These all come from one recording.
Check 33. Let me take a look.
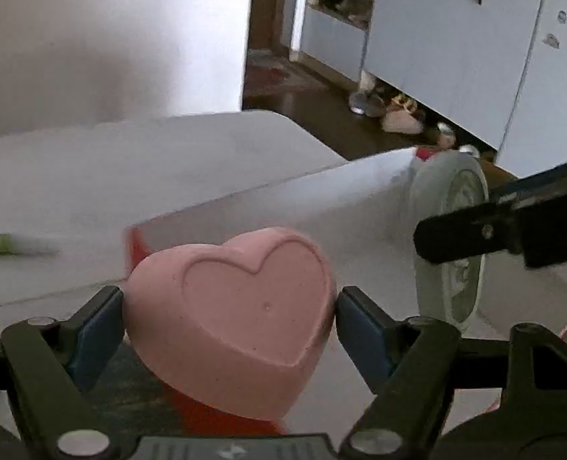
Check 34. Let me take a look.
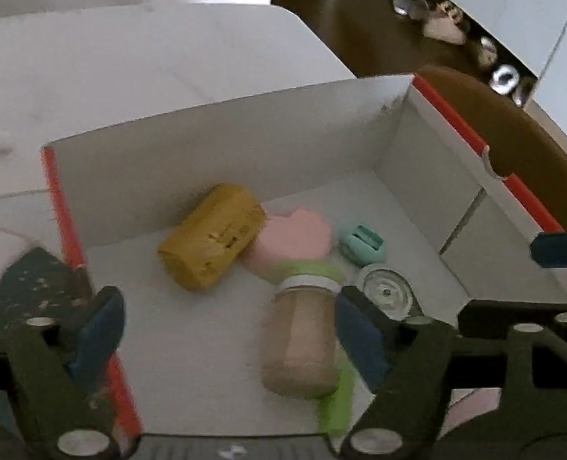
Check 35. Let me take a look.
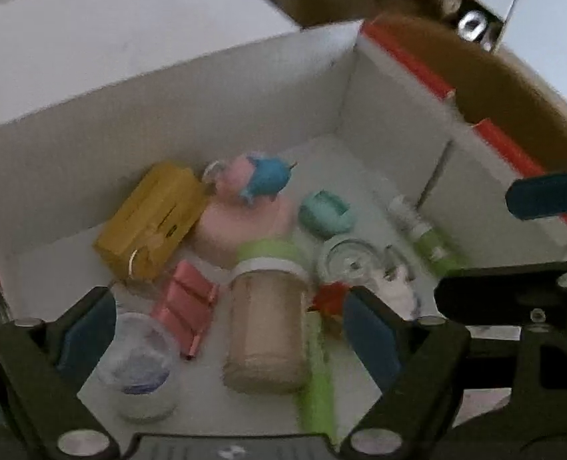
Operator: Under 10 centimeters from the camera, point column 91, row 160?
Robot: No
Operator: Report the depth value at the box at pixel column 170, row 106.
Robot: Around 29 centimeters.
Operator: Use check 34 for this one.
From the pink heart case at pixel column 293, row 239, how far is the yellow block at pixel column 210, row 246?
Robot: About 6 centimeters.
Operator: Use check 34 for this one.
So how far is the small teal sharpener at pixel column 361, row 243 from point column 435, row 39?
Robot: About 223 centimeters, straight-line.
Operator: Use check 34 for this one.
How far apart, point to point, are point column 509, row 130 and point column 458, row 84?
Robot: 8 centimeters
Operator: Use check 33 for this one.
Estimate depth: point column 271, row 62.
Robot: Estimated at 300 centimeters.
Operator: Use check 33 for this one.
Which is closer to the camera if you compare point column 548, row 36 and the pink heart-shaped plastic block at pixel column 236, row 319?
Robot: That's the pink heart-shaped plastic block at pixel column 236, row 319.
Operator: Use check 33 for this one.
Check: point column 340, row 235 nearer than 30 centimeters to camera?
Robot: No
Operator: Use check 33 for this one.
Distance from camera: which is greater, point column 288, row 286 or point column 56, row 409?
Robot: Point column 288, row 286 is the farther one.
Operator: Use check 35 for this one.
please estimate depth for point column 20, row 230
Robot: I'd say 27 centimeters.
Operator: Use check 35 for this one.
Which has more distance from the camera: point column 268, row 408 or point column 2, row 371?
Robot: point column 268, row 408
